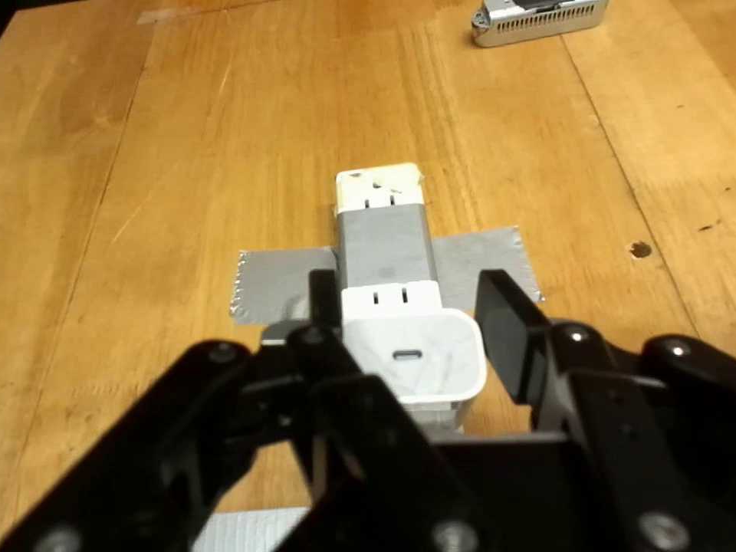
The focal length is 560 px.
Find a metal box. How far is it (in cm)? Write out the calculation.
Pixel: (541, 24)
Opposite edges: (471, 24), (598, 24)
Size in the image = 598 - 471 = 127 px
Actual size ≈ 8.9 cm
Distance from the camera = focal length × actual size / size in the image = 560 × 8.9 / 127 = 39.2 cm
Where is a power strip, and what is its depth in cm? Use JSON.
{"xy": [391, 299], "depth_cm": 25.2}
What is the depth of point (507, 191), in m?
0.317
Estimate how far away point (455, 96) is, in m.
0.373
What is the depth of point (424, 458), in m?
0.079
